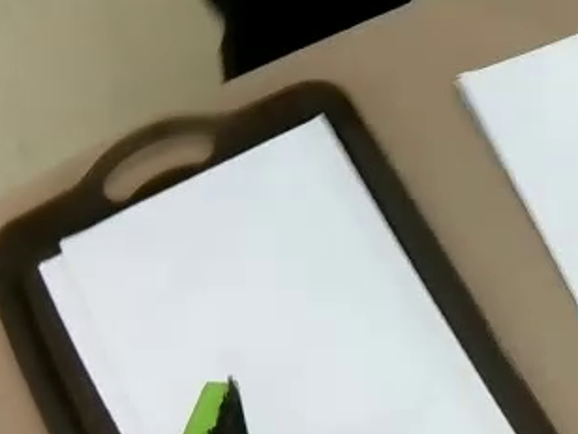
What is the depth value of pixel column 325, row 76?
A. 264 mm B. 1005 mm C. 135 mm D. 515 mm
D.

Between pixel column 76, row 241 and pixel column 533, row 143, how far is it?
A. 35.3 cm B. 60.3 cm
A.

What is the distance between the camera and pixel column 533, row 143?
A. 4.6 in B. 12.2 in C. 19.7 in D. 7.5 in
C.

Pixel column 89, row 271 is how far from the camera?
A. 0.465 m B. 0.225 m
A.

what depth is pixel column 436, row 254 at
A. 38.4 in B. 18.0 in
B.

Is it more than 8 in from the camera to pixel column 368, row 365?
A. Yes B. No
A.

